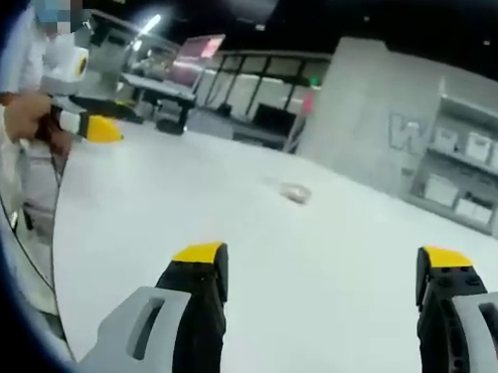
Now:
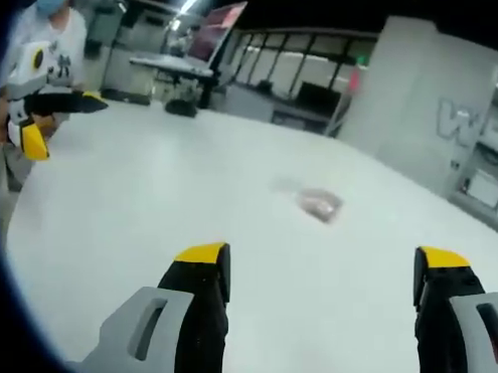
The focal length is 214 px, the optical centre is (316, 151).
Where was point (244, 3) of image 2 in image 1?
[223, 36]
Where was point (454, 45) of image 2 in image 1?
[403, 62]
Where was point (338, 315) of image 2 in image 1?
[323, 248]
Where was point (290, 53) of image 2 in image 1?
[246, 76]
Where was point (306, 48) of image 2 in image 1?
[262, 71]
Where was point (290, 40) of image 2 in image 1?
[246, 63]
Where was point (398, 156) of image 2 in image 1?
[354, 169]
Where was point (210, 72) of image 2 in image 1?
[193, 96]
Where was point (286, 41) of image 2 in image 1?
[242, 64]
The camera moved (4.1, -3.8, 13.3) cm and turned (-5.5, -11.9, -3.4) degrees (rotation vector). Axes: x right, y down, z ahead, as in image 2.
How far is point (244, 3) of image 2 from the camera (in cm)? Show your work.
Match in image 1: (223, 36)
Lens distortion: too large to triangulate
Depth by eye ≈ 51.0 cm
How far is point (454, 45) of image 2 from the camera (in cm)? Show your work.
Match in image 1: (403, 62)
Lens distortion: too large to triangulate
Depth by eye ≈ 223.6 cm
